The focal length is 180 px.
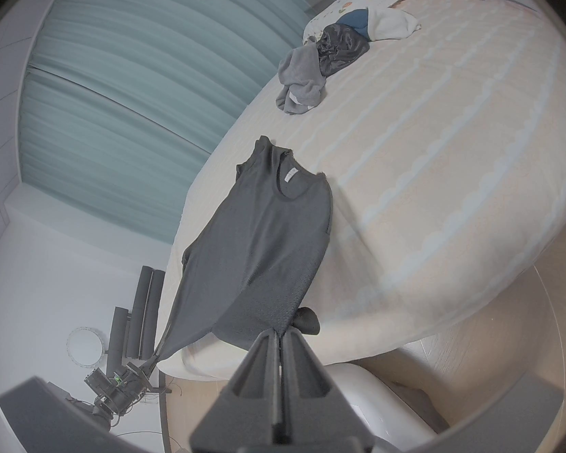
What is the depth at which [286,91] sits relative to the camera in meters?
0.483

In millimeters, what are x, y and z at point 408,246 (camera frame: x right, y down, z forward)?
(127, 18, 156)

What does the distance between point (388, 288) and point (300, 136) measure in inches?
14.10

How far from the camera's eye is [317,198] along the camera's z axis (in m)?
0.248

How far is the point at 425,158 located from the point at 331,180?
0.134m

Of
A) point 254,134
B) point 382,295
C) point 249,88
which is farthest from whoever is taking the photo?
point 249,88

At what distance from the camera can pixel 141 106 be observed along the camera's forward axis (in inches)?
42.74

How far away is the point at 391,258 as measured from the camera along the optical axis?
164 mm

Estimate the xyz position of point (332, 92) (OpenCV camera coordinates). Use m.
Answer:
(0.122, -0.325, 0.366)

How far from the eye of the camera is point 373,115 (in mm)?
250

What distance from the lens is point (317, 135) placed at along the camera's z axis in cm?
33.9

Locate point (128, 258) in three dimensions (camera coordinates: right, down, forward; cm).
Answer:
(-204.8, 39.2, 181.9)

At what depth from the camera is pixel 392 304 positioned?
14.9 centimetres

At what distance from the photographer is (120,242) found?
182.7 cm

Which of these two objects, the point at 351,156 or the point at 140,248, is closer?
the point at 351,156

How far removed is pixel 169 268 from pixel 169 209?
1404 millimetres

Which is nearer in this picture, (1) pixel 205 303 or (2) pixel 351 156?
(2) pixel 351 156

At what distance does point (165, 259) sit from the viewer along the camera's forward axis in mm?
2248

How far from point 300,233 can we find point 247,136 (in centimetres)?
64.3

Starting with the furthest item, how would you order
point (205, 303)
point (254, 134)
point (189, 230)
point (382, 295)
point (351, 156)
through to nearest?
point (189, 230), point (254, 134), point (205, 303), point (351, 156), point (382, 295)

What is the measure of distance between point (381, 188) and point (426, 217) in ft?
0.219

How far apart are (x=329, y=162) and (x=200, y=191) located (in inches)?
35.32

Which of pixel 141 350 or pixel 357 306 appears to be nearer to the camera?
pixel 357 306
